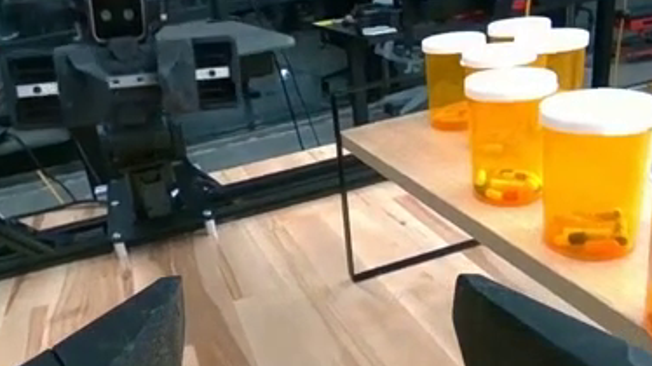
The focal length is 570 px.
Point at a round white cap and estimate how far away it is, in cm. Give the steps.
Location: (494, 54)
Edges: (462, 58), (533, 52)
Apparent span = √((533 - 462)² + (58 - 52)²) = 71 px
Real span ≈ 4.4 cm
Distance from the camera = focal length × real span / apparent span = 570 × 4.4 / 71 = 35.3 cm
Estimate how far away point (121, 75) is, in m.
0.476
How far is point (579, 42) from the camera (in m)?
0.367
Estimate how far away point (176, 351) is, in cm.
9.7
